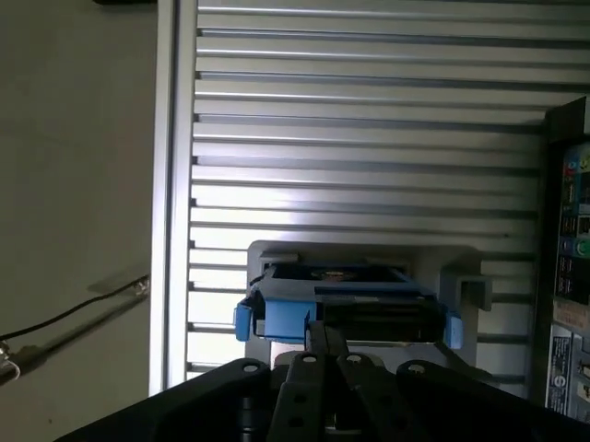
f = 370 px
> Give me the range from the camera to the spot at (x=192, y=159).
About 35.7 centimeters
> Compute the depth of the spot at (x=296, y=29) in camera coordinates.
About 35.0 centimeters
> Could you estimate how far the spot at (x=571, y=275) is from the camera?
About 32.6 centimeters
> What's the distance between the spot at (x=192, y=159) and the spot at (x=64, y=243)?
About 99.8 centimeters
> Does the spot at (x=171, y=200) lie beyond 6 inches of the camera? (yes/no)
Yes
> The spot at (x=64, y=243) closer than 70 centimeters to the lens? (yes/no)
No
